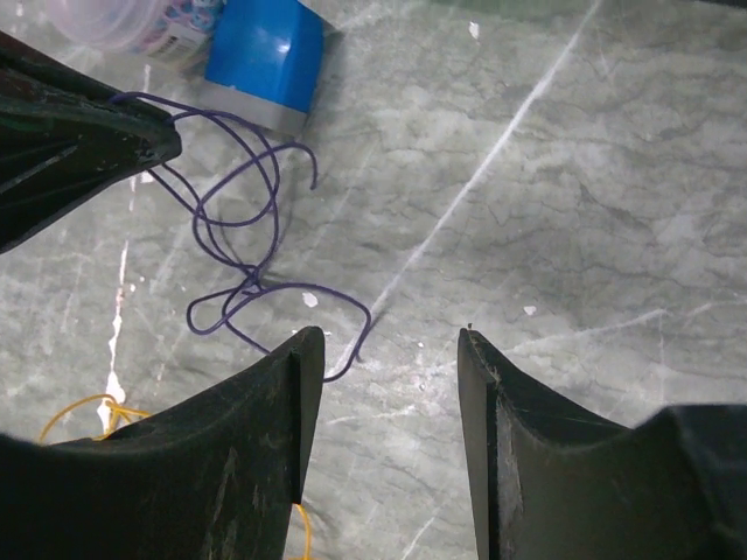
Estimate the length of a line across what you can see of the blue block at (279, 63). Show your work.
Physical size ≈ 4.5 cm
Edge pixels: (211, 46), (318, 73)
Apparent size = √((318 - 211)² + (73 - 46)²) = 110 px
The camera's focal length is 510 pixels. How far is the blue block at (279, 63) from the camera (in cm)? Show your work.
Depth = focal length · physical size / apparent size = 510 · 4.5 / 110 = 20.9 cm
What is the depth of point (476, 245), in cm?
20.0
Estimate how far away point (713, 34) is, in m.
0.163
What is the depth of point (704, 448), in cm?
3.3
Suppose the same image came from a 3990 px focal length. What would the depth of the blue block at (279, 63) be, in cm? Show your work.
Depth = focal length · physical size / apparent size = 3990 · 4.5 / 110 = 163.2 cm
